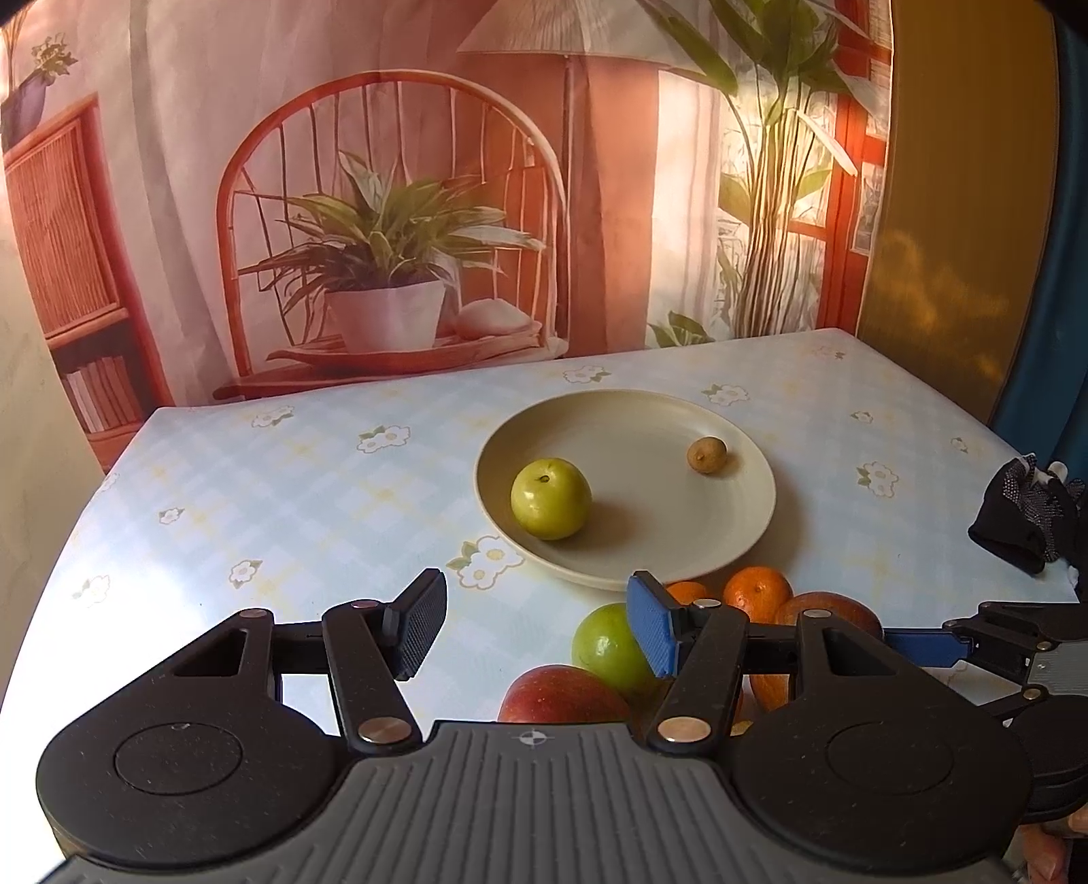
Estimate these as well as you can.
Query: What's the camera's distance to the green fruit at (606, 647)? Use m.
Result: 0.20m
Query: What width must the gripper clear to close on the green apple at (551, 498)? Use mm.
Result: 47mm
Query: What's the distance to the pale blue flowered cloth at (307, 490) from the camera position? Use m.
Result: 0.35m
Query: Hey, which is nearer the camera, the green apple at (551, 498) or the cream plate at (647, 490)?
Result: the green apple
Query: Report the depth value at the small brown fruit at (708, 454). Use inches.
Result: 13in
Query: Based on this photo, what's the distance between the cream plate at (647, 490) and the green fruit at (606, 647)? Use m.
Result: 0.15m
